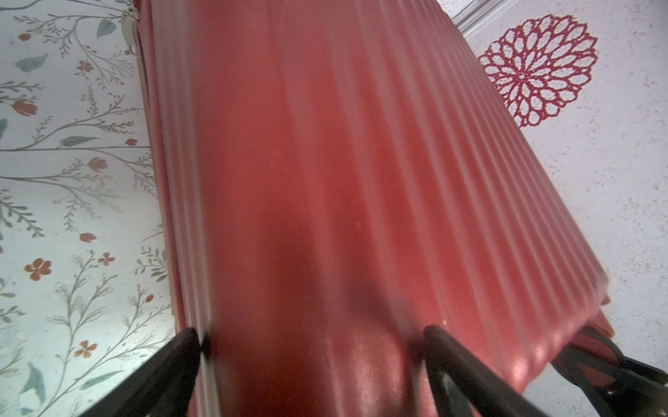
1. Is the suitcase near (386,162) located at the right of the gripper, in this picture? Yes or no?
Yes
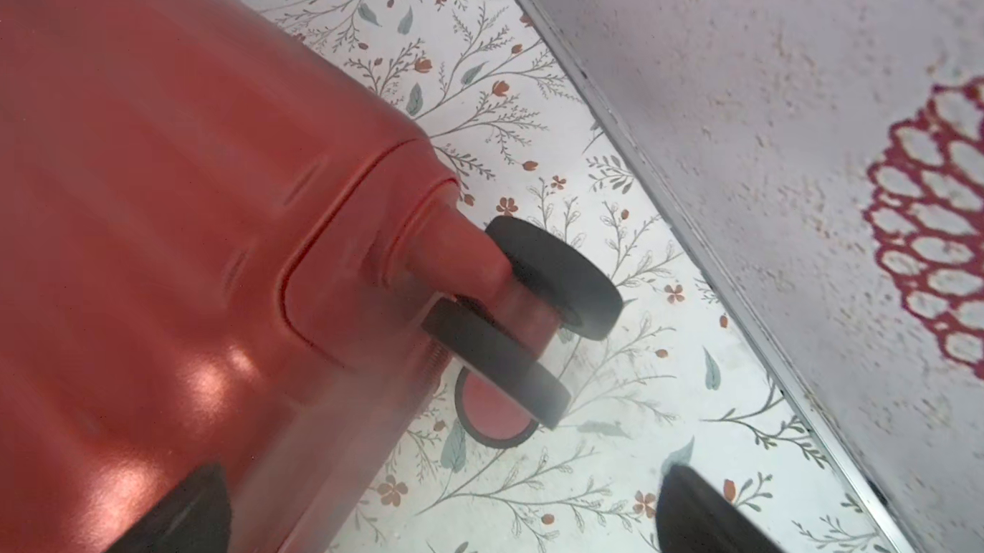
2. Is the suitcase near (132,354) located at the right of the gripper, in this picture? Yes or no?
No
